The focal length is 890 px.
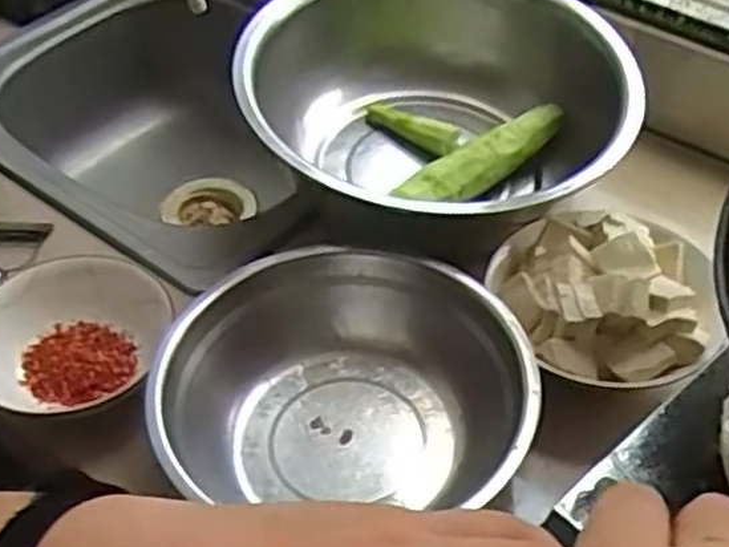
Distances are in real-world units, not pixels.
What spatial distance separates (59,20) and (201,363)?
520 mm

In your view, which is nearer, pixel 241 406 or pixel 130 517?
pixel 130 517

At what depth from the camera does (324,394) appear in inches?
26.22

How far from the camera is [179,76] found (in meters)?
1.025

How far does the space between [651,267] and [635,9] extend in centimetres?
29.0

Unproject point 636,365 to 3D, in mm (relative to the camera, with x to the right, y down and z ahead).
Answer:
(189, 65, 605)

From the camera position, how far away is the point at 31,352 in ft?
2.218

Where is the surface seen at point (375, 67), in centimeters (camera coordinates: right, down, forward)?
(1.1, -18.6, 84.7)

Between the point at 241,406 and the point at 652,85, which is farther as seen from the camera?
the point at 652,85

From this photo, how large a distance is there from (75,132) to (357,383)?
1.749 ft

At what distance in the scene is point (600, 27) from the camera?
0.789m

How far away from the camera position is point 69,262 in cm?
69.5

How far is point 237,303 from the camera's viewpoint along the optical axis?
2.156 feet

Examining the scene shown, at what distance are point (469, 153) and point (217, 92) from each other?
0.385 metres

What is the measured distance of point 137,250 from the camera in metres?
0.751

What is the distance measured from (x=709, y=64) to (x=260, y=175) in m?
0.536

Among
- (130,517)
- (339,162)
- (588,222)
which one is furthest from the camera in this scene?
(339,162)

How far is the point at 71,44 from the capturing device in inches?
38.49

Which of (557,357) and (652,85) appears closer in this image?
(557,357)

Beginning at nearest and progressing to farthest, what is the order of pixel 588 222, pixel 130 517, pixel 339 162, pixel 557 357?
1. pixel 130 517
2. pixel 557 357
3. pixel 588 222
4. pixel 339 162

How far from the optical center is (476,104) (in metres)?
0.871

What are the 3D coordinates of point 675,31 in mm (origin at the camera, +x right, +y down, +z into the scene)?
(275, -210, 811)

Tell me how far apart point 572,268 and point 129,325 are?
337 millimetres
